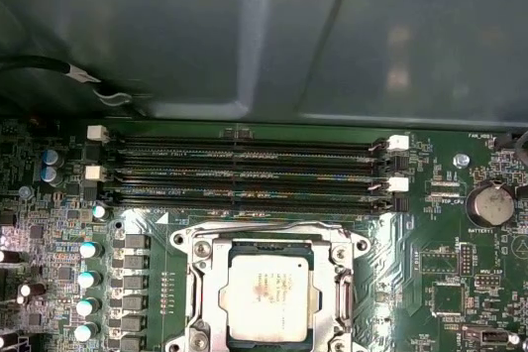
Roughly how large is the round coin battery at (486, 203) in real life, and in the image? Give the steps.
Actual size ≈ 2.3 cm
Edge pixels: (466, 203), (514, 203)
Size in the image = 514 - 466 = 48 px
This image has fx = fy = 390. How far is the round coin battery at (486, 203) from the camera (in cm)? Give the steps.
Distance = focal length * actual size / size in the image = 390 * 2.3 / 48 = 18.7 cm
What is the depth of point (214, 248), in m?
0.196
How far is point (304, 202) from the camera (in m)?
0.201
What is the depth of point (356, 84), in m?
0.164
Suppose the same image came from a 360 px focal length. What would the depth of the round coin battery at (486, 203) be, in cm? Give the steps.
Distance = focal length * actual size / size in the image = 360 * 2.3 / 48 = 17.2 cm
